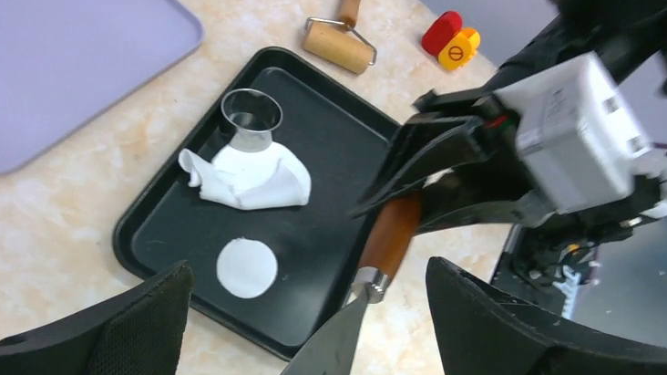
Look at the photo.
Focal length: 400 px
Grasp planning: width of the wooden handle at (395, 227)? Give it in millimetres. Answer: 25 mm
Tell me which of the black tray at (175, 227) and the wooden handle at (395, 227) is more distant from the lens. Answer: The black tray
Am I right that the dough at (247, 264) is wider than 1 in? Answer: Yes
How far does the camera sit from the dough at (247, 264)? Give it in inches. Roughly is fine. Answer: 17 in
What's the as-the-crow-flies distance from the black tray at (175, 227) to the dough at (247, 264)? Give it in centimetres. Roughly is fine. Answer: 8 cm
